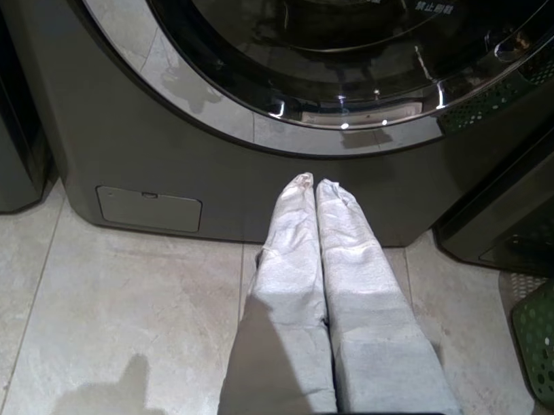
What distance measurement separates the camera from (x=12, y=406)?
2.080 feet

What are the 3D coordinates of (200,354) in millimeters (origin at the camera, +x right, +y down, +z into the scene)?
(-125, 241, 726)

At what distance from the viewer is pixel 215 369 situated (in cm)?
72.0

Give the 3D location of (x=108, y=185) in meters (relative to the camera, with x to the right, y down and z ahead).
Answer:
(-0.254, -0.033, 0.672)

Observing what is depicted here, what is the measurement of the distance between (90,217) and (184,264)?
179 mm

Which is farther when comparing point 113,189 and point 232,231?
point 232,231

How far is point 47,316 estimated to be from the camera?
70.6 centimetres

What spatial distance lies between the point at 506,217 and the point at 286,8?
1.819ft

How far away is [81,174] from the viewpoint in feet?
2.142

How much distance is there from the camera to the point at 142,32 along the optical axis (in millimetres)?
429

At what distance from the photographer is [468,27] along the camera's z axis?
0.458 m

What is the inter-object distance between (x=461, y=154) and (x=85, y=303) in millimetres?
628

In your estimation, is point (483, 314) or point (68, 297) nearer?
point (68, 297)

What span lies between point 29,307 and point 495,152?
29.57 inches

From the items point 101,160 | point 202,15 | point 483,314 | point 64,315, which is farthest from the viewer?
point 483,314

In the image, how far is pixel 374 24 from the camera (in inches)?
17.69

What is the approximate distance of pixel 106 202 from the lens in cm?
71.5

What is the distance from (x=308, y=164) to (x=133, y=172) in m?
0.250

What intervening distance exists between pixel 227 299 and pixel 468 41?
0.541 m

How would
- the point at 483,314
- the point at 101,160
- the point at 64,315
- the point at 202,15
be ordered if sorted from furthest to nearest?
the point at 483,314 → the point at 64,315 → the point at 101,160 → the point at 202,15

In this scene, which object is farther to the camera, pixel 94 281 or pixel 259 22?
pixel 94 281

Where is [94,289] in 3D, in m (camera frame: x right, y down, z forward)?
(-0.307, 0.137, 0.743)

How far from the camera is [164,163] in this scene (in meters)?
0.619
